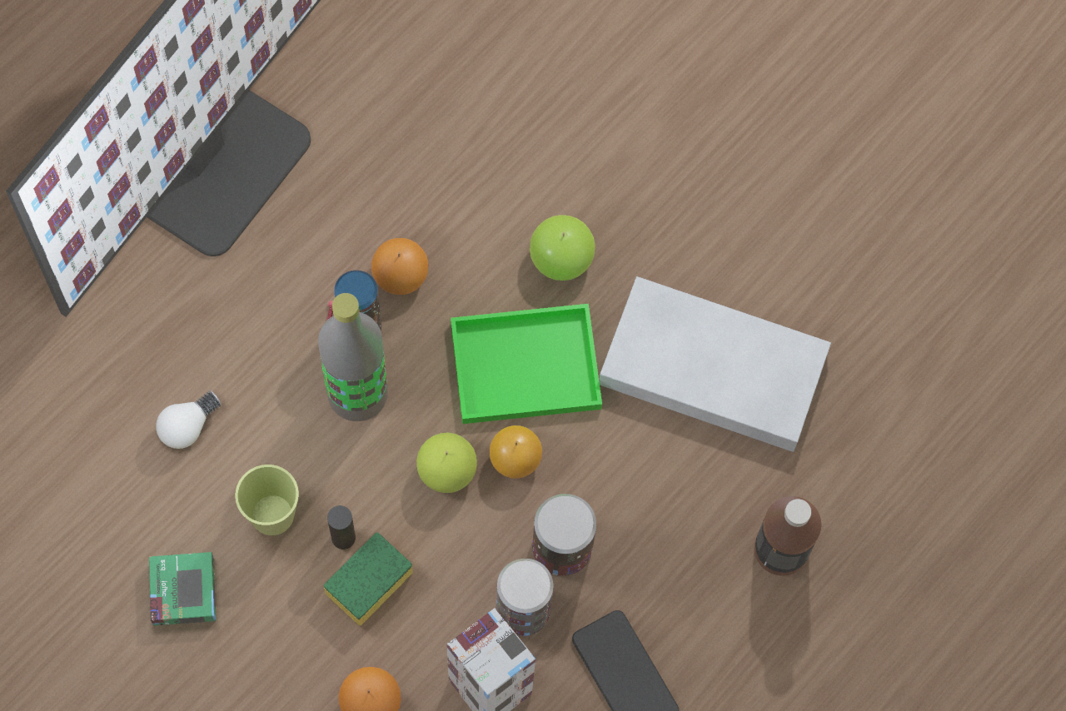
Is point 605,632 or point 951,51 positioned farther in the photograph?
point 951,51

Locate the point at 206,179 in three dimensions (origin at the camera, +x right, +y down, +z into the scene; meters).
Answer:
(-0.422, -0.228, 3.076)

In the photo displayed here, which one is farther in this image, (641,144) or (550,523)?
(641,144)

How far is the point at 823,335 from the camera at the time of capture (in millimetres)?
3031

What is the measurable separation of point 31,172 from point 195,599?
1.913 feet

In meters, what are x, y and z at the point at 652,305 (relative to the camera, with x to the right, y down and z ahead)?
(0.151, -0.062, 2.997)

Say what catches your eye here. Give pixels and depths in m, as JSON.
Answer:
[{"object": "monitor", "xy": [165, 142], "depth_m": 2.880}]

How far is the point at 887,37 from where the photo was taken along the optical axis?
3181 mm

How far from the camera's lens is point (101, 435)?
2.963m

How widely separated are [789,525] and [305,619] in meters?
0.598

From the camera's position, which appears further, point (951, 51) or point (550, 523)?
point (951, 51)

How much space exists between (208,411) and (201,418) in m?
0.015

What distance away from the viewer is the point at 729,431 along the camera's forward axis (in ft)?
9.789

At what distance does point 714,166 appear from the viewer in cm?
311.0

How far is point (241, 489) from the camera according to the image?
2.864 meters

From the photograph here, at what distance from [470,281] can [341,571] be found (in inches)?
16.67

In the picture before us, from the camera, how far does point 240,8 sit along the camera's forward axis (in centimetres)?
284.9

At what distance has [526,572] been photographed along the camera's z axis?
2.789 metres
